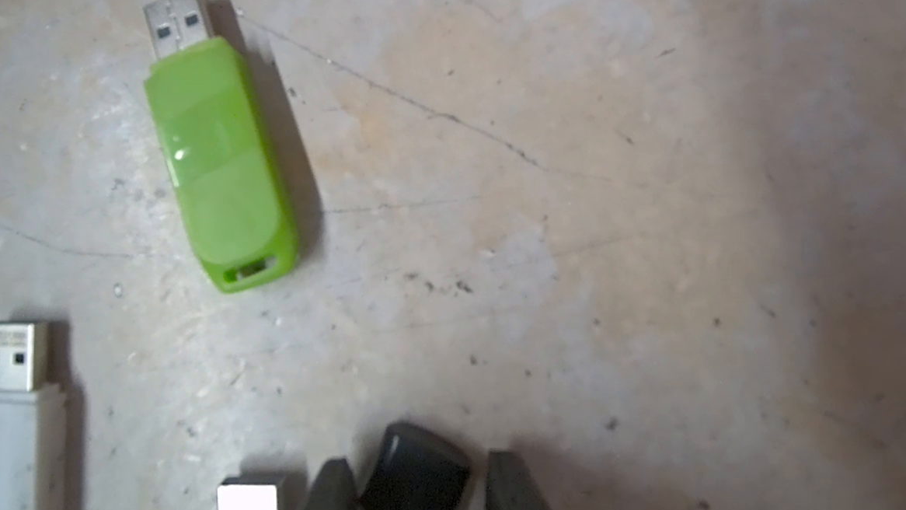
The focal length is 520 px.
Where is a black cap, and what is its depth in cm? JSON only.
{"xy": [414, 491], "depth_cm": 9.5}
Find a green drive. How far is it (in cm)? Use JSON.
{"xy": [220, 165], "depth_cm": 9.7}
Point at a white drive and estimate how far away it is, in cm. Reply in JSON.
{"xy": [10, 472], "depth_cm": 10.0}
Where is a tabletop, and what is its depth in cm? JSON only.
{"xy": [713, 149], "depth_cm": 9.9}
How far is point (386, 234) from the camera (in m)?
0.104
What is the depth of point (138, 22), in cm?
11.0
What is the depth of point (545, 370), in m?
0.100
